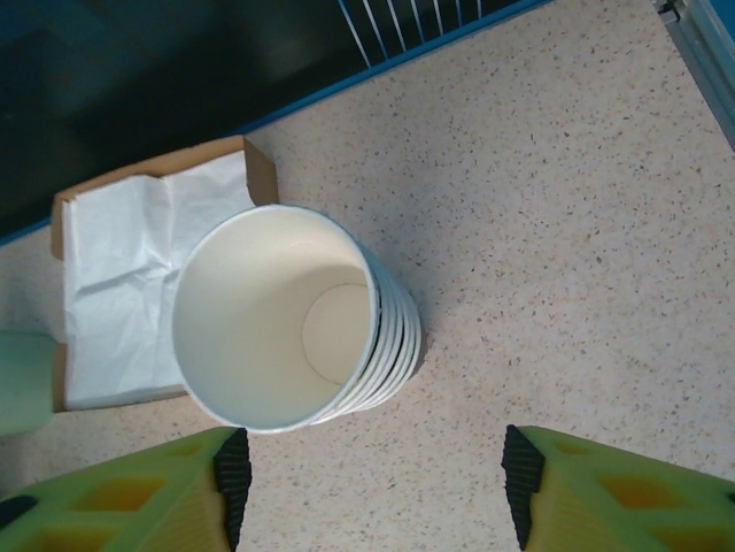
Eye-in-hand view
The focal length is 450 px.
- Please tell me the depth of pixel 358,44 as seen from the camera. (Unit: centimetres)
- ~41 cm
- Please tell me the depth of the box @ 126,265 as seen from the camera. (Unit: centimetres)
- ~40 cm
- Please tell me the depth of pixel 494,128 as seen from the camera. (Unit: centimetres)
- ~38 cm
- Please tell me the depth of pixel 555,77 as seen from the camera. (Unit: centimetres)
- ~37 cm
